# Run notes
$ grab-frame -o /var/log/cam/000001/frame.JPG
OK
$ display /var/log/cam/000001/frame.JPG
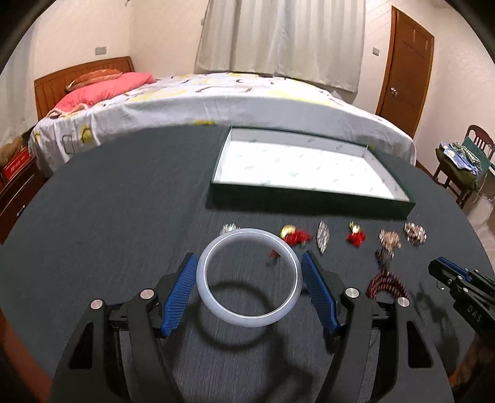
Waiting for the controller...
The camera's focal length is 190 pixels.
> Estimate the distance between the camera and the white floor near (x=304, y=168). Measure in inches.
12.7 inches
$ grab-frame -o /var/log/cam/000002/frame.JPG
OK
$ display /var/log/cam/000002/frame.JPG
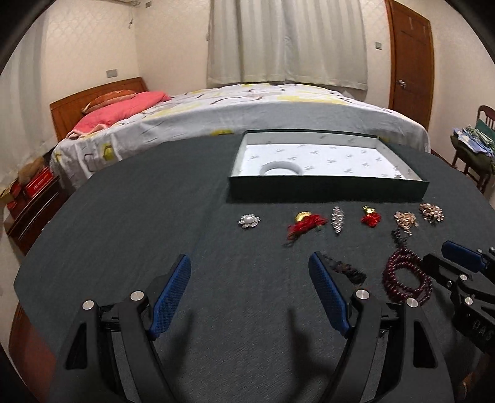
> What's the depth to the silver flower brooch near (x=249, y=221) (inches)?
8.5 inches
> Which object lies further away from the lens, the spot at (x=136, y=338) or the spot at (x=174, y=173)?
The spot at (x=174, y=173)
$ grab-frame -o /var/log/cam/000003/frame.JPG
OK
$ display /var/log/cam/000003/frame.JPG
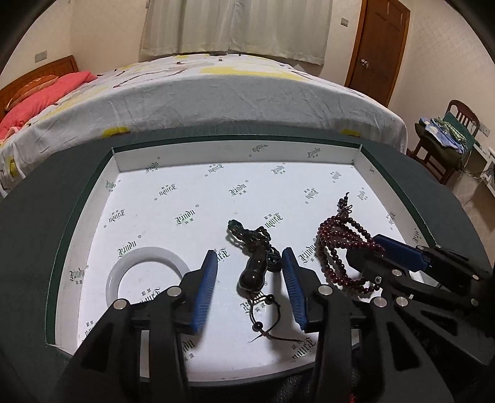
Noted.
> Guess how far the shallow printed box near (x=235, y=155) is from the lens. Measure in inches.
8.3 inches
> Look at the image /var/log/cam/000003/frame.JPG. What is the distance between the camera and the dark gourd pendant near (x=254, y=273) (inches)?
4.6 inches
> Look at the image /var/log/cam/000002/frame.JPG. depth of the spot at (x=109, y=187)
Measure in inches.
13.4 inches
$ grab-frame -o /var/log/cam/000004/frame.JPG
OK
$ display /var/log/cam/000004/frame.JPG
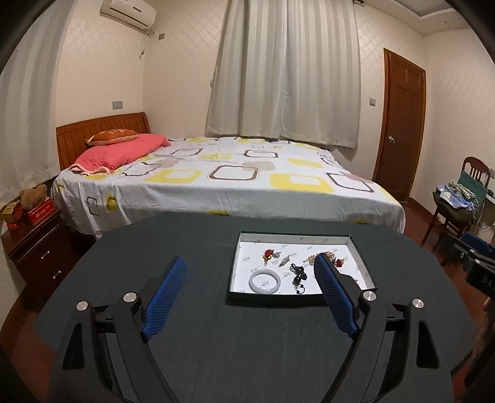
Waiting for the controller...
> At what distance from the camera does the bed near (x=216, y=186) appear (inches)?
28.5 inches
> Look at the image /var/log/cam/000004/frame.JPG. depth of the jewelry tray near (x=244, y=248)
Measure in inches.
19.8 inches
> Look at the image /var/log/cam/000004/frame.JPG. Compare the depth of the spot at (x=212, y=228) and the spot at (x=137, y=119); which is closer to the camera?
The spot at (x=212, y=228)
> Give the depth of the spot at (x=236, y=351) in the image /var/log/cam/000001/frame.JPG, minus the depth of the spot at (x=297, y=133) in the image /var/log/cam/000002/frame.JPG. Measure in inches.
-10.6 inches
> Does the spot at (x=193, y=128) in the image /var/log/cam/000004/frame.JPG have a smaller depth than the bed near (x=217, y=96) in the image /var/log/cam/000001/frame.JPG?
No
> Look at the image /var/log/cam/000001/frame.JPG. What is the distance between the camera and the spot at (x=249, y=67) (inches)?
57.1 inches
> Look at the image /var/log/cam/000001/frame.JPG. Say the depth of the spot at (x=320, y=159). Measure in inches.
14.0 inches
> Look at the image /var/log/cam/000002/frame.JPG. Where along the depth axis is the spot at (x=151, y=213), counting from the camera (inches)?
9.9 inches
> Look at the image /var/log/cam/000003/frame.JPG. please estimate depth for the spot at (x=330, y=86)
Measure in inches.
15.1 inches
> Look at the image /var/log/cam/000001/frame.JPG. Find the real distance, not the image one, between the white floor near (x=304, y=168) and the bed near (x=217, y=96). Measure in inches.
15.4 inches
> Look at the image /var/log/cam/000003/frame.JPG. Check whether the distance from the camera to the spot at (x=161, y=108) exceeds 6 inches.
Yes
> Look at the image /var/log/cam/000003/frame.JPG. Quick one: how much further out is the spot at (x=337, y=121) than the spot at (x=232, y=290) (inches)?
10.6 inches
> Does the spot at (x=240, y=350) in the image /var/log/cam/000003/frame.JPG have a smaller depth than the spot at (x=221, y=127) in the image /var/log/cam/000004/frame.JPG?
Yes
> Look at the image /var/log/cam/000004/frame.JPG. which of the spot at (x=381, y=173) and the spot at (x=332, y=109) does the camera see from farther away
The spot at (x=381, y=173)
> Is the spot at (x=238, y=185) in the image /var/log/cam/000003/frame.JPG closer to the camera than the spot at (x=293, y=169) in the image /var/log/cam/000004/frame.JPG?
Yes
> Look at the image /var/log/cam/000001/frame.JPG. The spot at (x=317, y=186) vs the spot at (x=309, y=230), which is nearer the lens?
The spot at (x=309, y=230)
